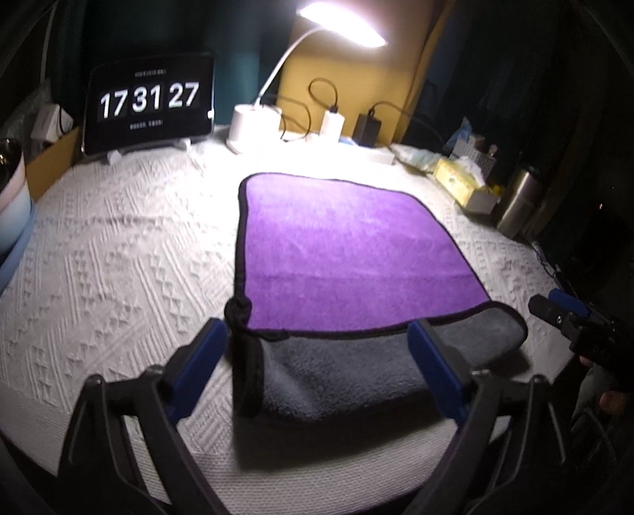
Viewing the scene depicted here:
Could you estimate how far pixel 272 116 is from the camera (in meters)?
0.37

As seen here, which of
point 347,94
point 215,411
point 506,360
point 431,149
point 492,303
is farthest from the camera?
point 431,149

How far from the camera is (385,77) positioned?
0.39 m

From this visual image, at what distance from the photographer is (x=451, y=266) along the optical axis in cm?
27.9

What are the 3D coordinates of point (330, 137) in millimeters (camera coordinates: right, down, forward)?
(29, -227, 427)

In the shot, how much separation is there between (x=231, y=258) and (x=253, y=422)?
0.463 ft

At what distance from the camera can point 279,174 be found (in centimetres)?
33.8

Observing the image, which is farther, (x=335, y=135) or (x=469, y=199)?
(x=335, y=135)

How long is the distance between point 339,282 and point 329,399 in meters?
0.11

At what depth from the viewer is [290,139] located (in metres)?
0.46

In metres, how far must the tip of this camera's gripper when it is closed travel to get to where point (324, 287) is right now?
0.08

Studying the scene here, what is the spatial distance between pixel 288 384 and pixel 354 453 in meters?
0.07

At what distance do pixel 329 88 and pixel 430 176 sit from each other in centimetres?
29.6

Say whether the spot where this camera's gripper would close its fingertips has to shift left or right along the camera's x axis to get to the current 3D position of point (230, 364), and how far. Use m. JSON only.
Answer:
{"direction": "left", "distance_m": 0.058}

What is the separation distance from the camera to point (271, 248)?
228mm

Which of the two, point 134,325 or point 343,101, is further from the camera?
point 343,101

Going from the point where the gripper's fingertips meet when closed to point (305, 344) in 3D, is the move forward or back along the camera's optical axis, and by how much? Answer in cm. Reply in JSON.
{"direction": "forward", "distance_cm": 2.4}

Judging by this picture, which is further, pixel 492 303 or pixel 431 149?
pixel 431 149

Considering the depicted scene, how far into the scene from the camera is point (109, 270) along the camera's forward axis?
0.16 m

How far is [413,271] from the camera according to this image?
0.25m

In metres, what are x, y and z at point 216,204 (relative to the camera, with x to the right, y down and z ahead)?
(-0.114, -0.059, 0.259)

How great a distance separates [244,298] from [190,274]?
5.6 centimetres

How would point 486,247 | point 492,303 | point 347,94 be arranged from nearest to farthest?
point 492,303, point 486,247, point 347,94

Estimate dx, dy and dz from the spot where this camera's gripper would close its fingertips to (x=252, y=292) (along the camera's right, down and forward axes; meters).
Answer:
(-0.050, -0.005, 0.057)

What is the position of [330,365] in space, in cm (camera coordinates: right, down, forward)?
(0.9, 7.0, 14.5)

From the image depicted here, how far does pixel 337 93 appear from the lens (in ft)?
1.37

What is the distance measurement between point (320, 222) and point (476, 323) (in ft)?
0.68
